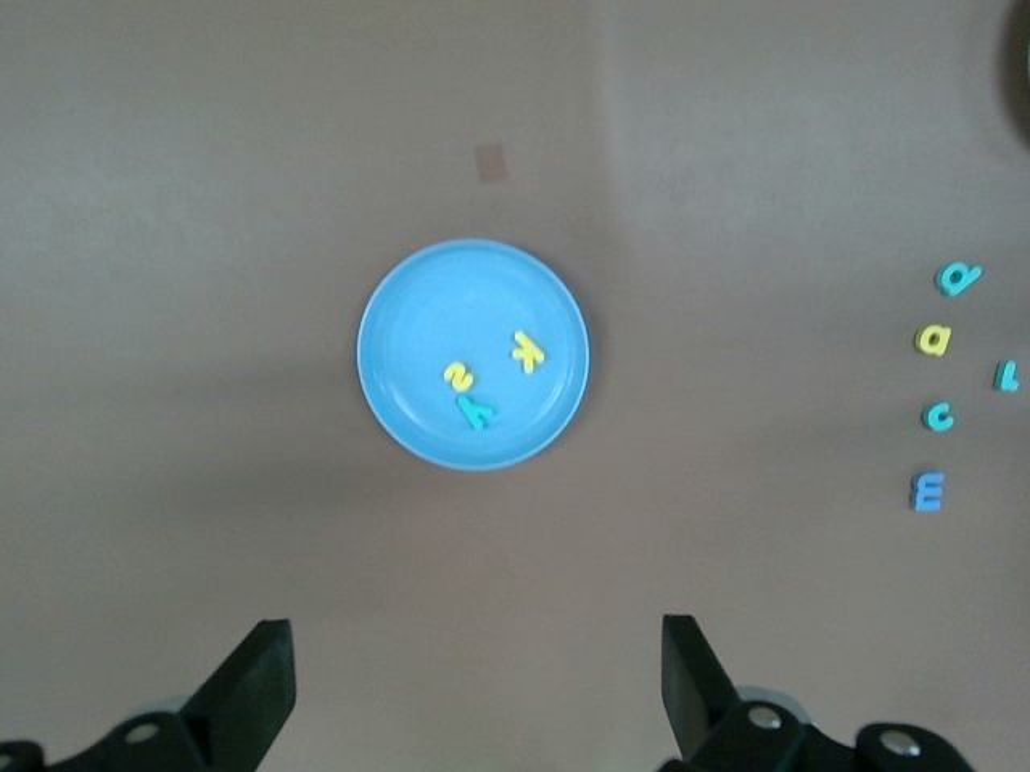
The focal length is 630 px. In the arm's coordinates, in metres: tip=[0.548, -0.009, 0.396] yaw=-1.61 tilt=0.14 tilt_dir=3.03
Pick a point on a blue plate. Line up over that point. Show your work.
Blue plate: at (473, 346)
Going straight down, the gripper lands at: (512, 360)
Error right in the picture ≈ -0.034 m
Error up in the picture ≈ 0.013 m
Picture right, in the arm's axes = (cos(yaw), sin(yaw)) = (cos(-1.61), sin(-1.61)) = (-0.039, -0.999)
Picture up, in the arm's axes = (-sin(yaw), cos(yaw)) = (0.999, -0.039)
Move = error right × picture right + error up × picture up = -0.034 × (-0.039, -0.999) + 0.013 × (0.999, -0.039) = (0.014, 0.033) m
Target = tip + move = (0.548, -0.009) + (0.014, 0.033) = (0.562, 0.024) m
Distance to move = √(0.014² + 0.033²) = 0.036 m
Lined up before the move (within 0.02 m)? 0.036 ≥ 0.02, so no
